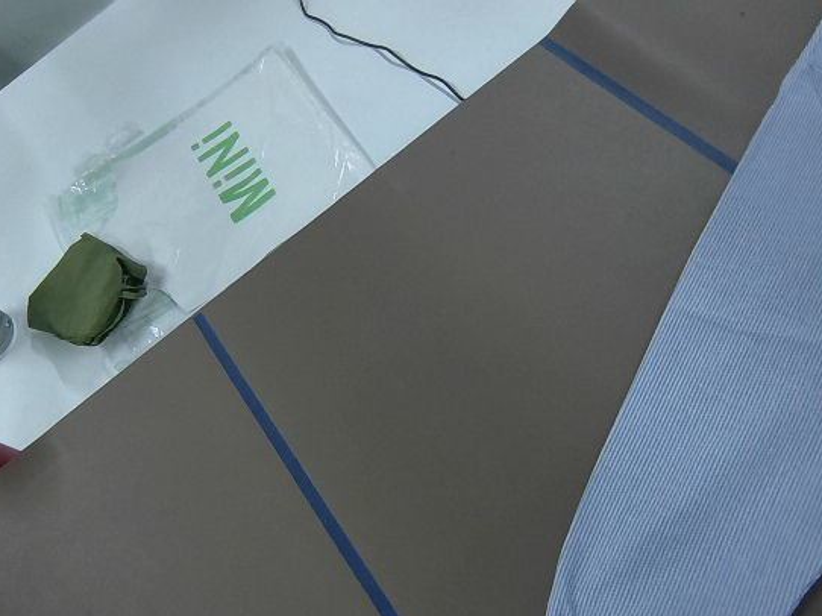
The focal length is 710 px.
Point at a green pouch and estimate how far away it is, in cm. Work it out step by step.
Location: (82, 299)
Edge pixels: (54, 335), (121, 254)
Apparent span = √((121 - 54)² + (335 - 254)²) = 105 px
Physical span ≈ 11.3 cm
Depth = focal length · physical span / apparent span = 710 · 11.3 / 105 = 76.4 cm
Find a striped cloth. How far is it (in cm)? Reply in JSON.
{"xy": [736, 481], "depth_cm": 44.1}
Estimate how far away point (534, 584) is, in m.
0.45
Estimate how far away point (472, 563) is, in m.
0.47
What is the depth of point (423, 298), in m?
0.57
